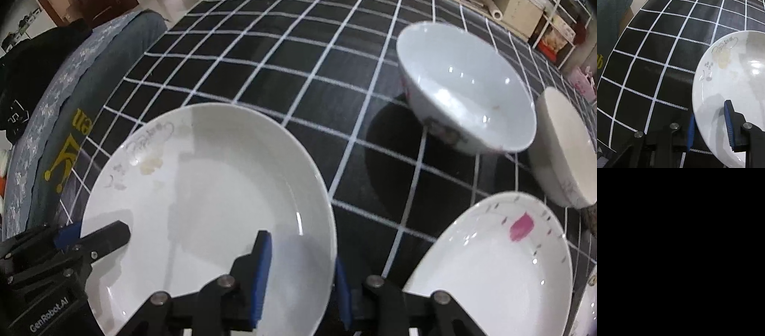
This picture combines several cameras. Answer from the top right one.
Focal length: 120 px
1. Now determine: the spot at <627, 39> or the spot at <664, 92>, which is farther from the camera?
spot at <627, 39>
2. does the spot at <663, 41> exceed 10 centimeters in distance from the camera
Yes.
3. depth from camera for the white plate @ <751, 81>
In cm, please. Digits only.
12.7
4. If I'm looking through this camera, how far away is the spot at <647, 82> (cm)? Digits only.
15.0
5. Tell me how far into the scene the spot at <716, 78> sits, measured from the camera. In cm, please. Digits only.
12.4
